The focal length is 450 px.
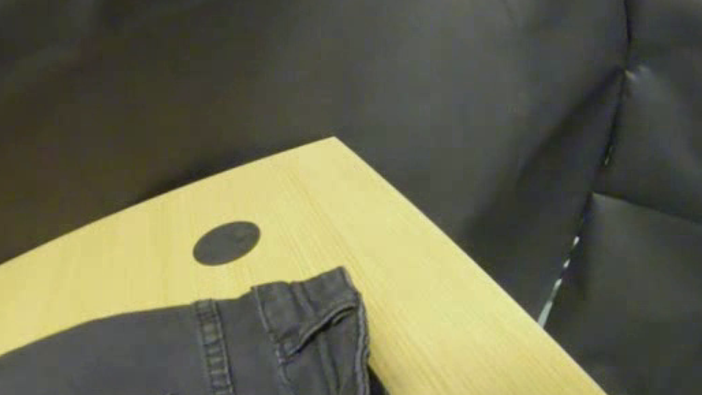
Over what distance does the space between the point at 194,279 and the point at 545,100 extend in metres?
0.446

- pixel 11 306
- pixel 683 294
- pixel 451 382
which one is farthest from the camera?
pixel 683 294

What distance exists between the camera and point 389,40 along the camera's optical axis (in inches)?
16.69

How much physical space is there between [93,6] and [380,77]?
0.942 feet

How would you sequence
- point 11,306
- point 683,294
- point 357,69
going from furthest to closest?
point 683,294
point 357,69
point 11,306

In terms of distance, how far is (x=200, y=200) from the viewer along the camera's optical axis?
1.284 ft

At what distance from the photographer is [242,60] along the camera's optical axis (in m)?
0.383

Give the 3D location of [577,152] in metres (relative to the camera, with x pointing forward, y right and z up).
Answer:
(0.553, 0.311, 0.084)

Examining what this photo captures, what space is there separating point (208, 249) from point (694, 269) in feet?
2.240

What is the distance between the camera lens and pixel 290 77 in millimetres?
413

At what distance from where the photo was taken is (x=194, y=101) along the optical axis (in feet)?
1.261

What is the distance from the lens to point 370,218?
317 mm

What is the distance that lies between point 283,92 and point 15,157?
268mm

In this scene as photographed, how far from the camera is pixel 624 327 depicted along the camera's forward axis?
2.131 ft

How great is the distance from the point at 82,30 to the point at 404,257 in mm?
331

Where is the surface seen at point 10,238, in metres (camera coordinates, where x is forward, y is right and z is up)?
(0.359, -0.357, -0.028)

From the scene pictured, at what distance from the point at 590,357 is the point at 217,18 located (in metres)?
0.877

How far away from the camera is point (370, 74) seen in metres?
0.438

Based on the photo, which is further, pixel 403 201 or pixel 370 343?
pixel 403 201

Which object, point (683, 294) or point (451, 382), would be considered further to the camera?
point (683, 294)

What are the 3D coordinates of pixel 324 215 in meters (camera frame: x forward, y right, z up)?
(0.329, -0.020, -0.015)

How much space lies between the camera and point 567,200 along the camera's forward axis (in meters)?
0.603

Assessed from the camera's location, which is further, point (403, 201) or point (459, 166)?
point (459, 166)
